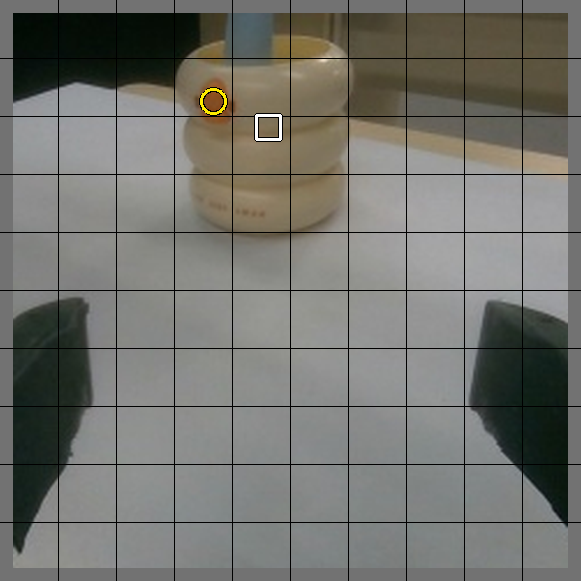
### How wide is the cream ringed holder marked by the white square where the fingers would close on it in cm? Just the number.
9.6

